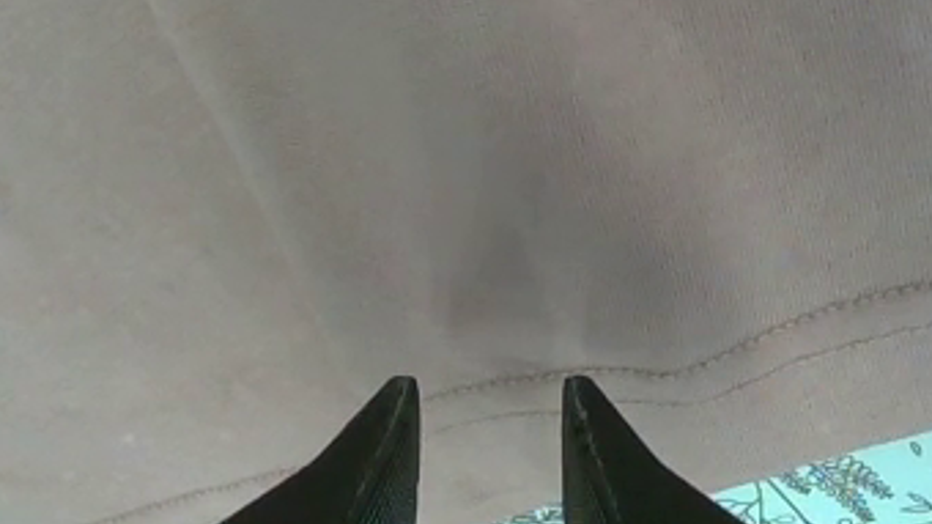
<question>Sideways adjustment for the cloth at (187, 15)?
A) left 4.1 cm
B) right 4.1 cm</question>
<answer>A</answer>
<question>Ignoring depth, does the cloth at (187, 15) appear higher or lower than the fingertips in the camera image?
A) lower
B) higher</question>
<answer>B</answer>
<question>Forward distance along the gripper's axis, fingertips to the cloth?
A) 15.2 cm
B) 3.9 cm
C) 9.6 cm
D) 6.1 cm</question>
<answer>B</answer>
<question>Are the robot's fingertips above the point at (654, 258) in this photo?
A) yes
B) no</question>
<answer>B</answer>
